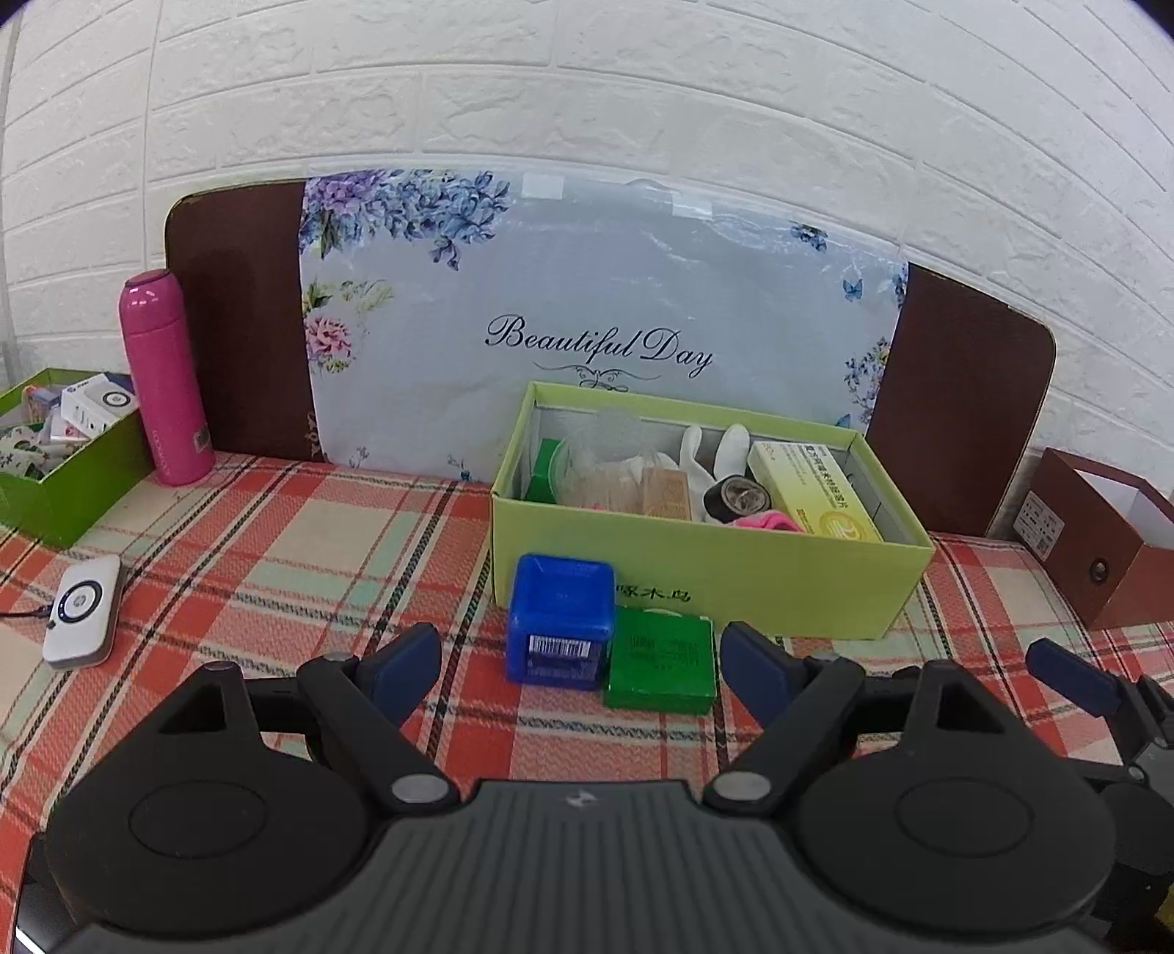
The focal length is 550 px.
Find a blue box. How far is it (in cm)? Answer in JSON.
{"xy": [562, 621], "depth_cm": 27.0}
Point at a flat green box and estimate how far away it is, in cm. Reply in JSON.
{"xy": [661, 661], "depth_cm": 29.9}
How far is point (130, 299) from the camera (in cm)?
31.3
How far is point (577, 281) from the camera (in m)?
0.380
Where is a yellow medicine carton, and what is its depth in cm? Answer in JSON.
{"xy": [815, 489], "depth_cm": 36.4}
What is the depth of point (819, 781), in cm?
5.8
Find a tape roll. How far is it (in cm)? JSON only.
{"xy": [738, 500], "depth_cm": 35.8}
